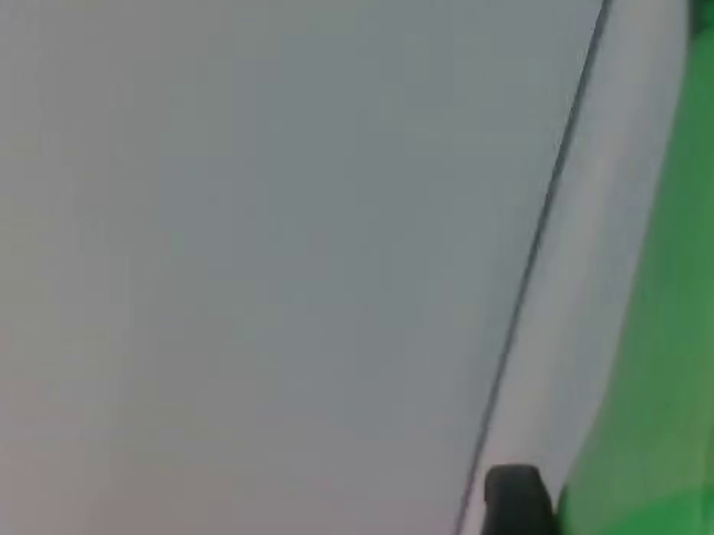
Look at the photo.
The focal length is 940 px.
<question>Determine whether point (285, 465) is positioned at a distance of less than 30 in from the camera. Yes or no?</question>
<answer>Yes</answer>
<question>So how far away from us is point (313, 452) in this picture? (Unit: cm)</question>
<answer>33.8 cm</answer>
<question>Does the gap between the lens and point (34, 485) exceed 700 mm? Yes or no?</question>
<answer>No</answer>
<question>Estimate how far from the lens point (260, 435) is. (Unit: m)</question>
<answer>0.330 m</answer>
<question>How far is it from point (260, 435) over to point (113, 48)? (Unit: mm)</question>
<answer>142 mm</answer>
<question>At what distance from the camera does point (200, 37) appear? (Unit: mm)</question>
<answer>258 mm</answer>
